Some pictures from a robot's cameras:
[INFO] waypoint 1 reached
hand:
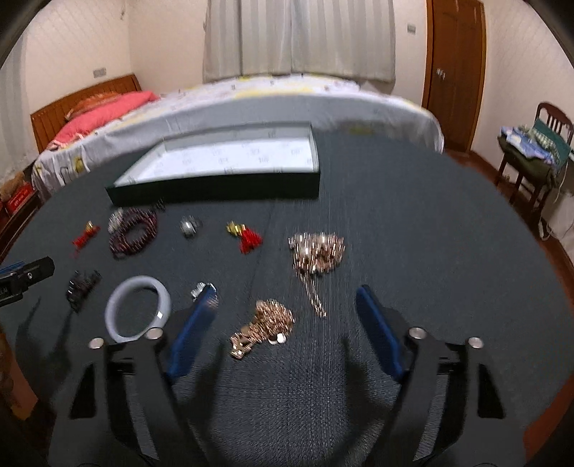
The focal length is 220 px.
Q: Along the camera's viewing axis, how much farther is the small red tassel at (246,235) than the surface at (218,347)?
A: 7.3 cm
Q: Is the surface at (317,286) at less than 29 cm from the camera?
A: yes
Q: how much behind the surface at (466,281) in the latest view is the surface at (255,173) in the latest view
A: 8.5 cm
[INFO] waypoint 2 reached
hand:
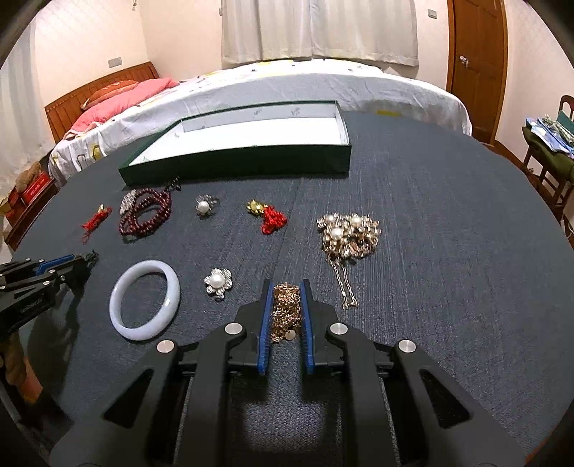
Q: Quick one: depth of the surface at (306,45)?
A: 131.7 cm
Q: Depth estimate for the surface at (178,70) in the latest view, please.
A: 158.9 cm
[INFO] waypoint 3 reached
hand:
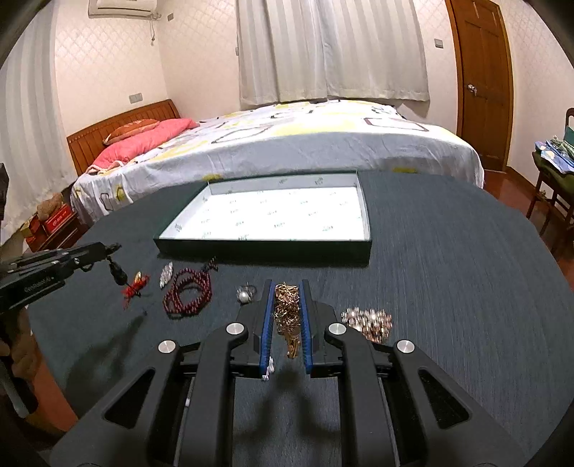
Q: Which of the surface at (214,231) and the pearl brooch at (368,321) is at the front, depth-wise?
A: the pearl brooch at (368,321)
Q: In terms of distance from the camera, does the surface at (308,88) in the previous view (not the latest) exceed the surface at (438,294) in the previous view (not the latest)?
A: yes
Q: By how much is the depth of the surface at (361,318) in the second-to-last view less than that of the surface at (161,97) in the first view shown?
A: 134.0 cm
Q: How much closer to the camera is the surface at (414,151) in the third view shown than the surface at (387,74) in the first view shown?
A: 93.9 cm
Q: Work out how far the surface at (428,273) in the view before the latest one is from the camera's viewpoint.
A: 13.7 cm
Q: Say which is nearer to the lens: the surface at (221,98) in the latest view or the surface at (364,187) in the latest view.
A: the surface at (364,187) in the latest view
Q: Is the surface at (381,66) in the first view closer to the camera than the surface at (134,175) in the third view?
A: no
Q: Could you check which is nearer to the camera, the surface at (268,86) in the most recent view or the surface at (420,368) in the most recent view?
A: the surface at (420,368) in the most recent view
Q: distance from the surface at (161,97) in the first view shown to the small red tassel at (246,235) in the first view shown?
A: 203.2 cm
